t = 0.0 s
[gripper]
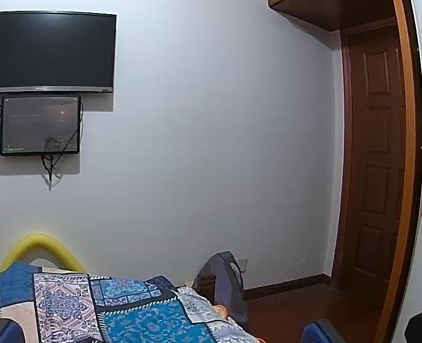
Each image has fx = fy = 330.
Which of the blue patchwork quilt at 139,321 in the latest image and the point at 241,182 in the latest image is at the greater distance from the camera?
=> I'd go with the point at 241,182 in the latest image.
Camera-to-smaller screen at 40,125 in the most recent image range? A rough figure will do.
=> Maybe 1.4 meters.
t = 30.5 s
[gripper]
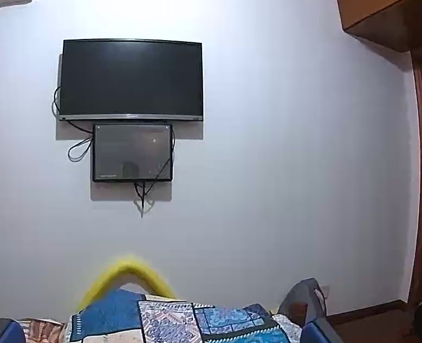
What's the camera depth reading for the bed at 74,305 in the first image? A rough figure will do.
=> Estimated at 0.8 meters.
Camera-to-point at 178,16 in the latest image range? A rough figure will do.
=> I'd say 1.8 meters.
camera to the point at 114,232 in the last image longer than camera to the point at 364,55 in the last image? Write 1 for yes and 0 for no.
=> 0
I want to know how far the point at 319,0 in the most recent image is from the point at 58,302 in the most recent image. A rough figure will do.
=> My estimate is 2.6 meters.
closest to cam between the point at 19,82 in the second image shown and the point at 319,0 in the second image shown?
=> The point at 19,82 in the second image shown is closer.
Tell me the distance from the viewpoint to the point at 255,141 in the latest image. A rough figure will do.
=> 1.9 meters from the camera.
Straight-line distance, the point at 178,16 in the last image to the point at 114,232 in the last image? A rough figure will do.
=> Just about 1.3 meters.
